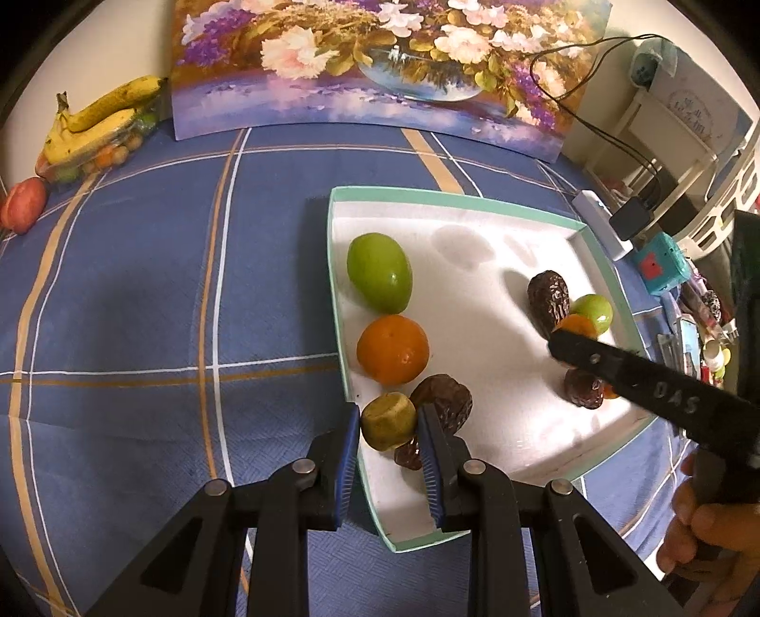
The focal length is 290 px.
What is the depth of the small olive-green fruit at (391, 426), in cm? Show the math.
Actual size ≈ 2.2 cm
Edges: (375, 398), (402, 445)
Size in the image = √((402 − 375)² + (445 − 398)²) = 54 px
Depth = focal length × actual size ÷ size in the image = 290 × 2.2 ÷ 54 = 11.8 cm
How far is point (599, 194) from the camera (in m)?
0.43
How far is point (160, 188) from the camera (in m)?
0.20
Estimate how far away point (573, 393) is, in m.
0.19
